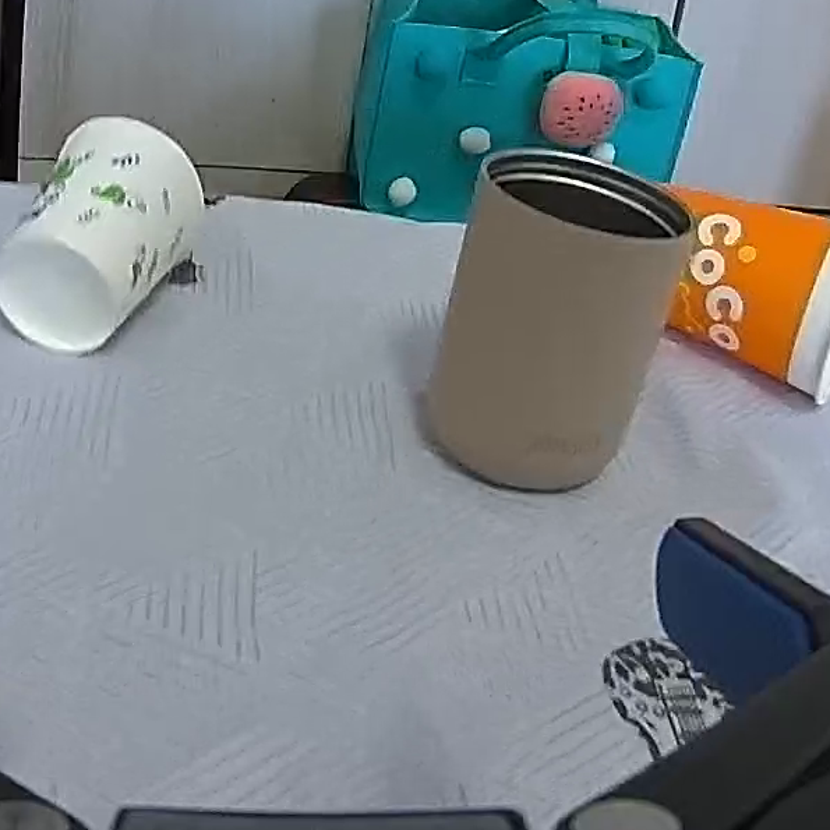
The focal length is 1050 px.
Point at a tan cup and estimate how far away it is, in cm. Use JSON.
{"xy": [551, 327], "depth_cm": 32.7}
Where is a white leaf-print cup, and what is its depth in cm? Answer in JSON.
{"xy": [96, 250], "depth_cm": 37.2}
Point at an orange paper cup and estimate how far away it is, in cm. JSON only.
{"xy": [766, 295], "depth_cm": 43.0}
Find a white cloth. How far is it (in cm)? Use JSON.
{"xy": [244, 525], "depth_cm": 32.1}
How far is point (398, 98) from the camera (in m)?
0.880
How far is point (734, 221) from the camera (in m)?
0.451
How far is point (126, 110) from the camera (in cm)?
102.9
